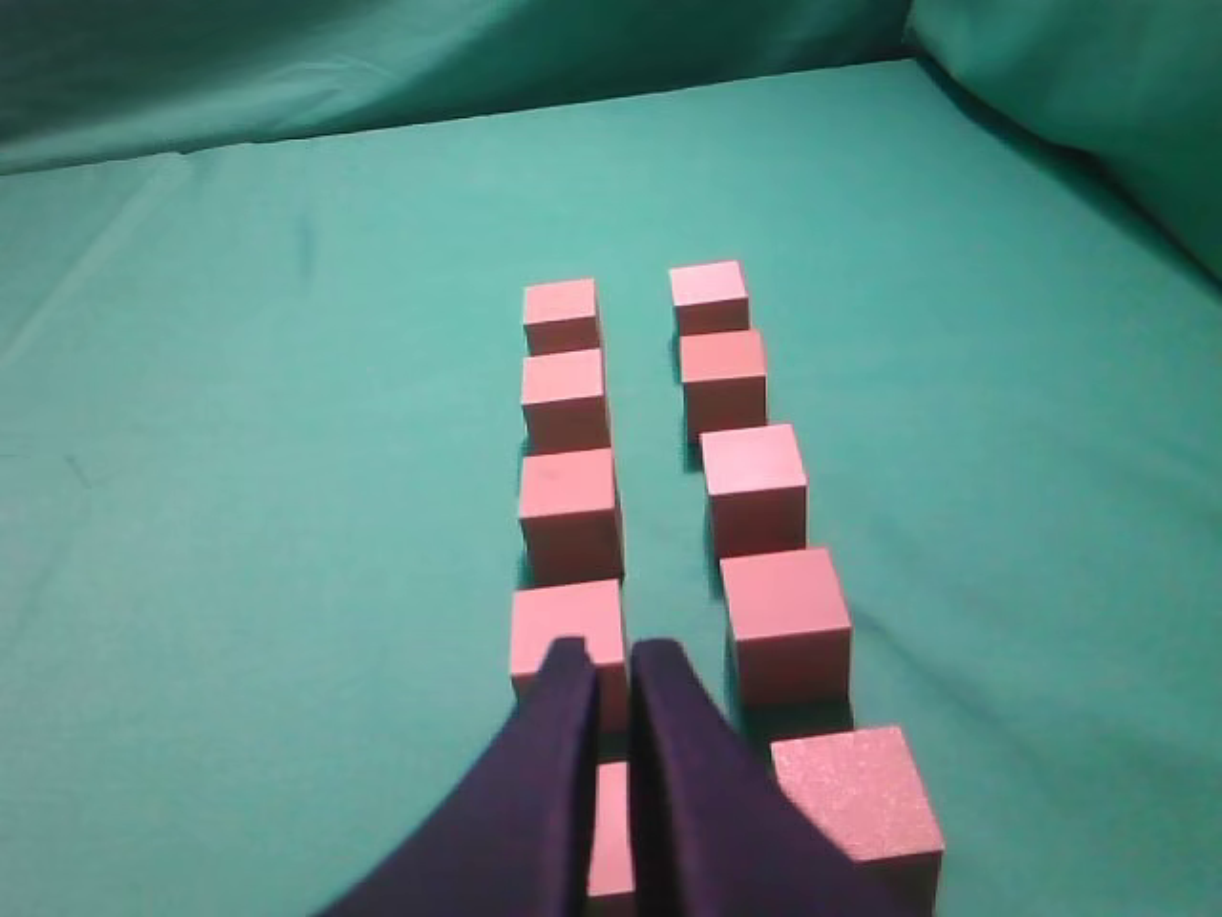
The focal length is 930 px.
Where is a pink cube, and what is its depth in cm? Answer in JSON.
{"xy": [791, 625], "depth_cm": 23.6}
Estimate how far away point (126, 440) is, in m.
0.383
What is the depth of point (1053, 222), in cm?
44.0
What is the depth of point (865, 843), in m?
0.187
